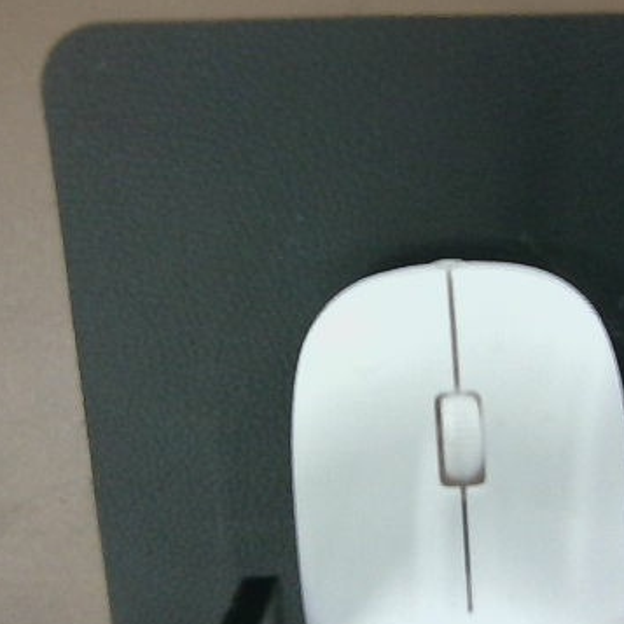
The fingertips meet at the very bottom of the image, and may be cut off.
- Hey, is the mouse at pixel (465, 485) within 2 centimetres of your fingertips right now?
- no
